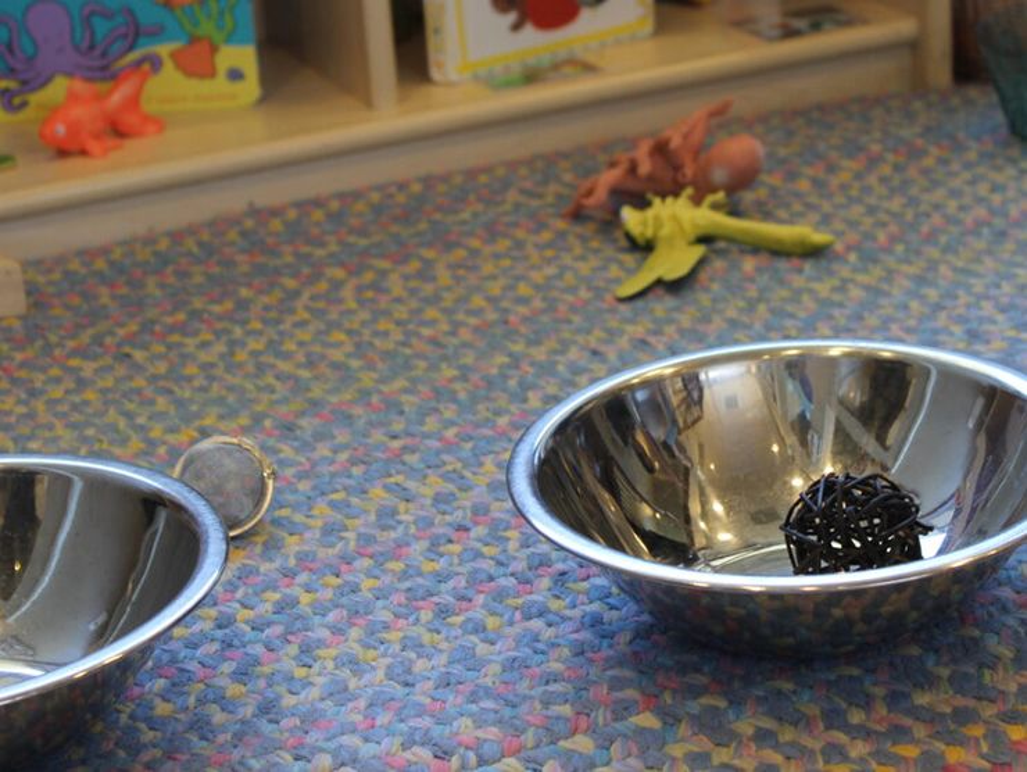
Question: Compared with the black wire ball @ <852, 525>, is the pink plastic toy figure @ <676, 164> closer to the camera? Return a boolean.
Answer: false

Question: Need to know the nearer one: the small round metal disc @ <229, 479> or the toy on rug @ <694, 227>.
Answer: the small round metal disc

Question: the spot at pixel <52, 240> or the spot at pixel <627, 449> nearer to camera
Answer: the spot at pixel <627, 449>

Question: Which one is more distant from the lens: the spot at pixel <81, 535> or the spot at pixel <232, 43>?
Answer: the spot at pixel <232, 43>

Question: how far is the small round metal disc @ <229, 479> from the pink plastic toy figure @ <676, 164> in real life
Answer: about 0.49 m

